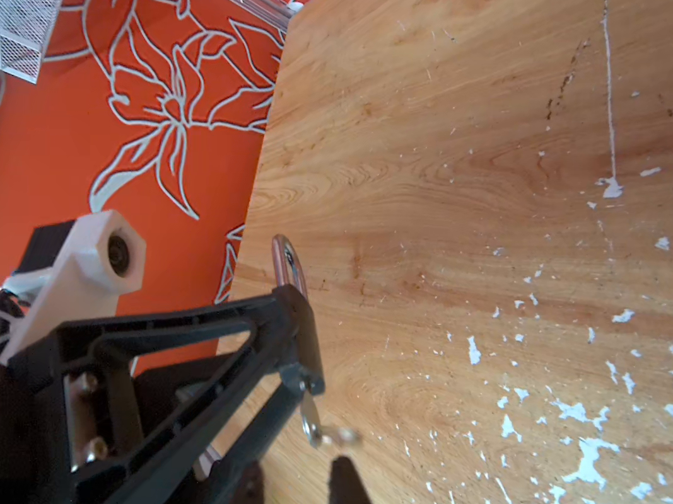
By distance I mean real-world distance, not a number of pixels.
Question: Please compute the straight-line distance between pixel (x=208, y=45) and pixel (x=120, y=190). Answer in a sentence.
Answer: The Euclidean distance from pixel (x=208, y=45) to pixel (x=120, y=190) measures 29.4 cm.

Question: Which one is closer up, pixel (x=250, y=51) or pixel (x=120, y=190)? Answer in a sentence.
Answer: Comparing how far pixel (x=250, y=51) and pixel (x=120, y=190) are from the camera, the nearer is pixel (x=120, y=190).

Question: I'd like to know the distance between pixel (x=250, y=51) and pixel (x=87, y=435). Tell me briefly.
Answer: Straight-line distance, pixel (x=250, y=51) to pixel (x=87, y=435): 79.2 cm.

